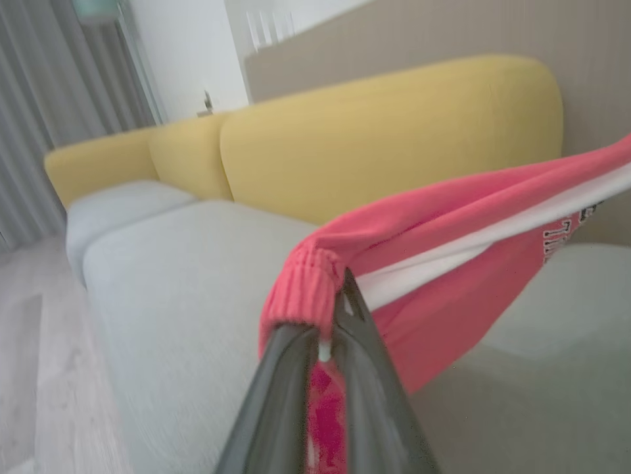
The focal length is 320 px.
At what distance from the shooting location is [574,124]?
0.644 metres

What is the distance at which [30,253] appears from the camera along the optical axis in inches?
91.97

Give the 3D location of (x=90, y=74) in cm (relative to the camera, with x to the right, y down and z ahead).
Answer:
(-185.3, -133.7, 268.2)

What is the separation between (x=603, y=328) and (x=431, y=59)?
2.488ft

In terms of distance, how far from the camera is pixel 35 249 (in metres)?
2.403

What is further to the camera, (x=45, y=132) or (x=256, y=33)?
(x=45, y=132)

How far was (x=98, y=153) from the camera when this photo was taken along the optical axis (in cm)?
218.0

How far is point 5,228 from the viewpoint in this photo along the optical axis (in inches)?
98.90

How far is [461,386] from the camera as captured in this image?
31.0 centimetres

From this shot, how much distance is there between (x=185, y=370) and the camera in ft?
1.423

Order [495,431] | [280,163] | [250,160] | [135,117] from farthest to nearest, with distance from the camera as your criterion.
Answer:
[135,117] → [250,160] → [280,163] → [495,431]

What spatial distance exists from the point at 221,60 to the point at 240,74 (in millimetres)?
189

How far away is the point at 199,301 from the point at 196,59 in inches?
70.12

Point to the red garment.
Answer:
(463, 216)

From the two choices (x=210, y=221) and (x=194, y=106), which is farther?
(x=194, y=106)

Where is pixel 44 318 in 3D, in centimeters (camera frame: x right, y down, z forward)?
(-119.0, 35.9, 138.9)

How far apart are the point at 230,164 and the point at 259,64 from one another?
50.1 centimetres

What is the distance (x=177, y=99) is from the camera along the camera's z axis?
2.366m
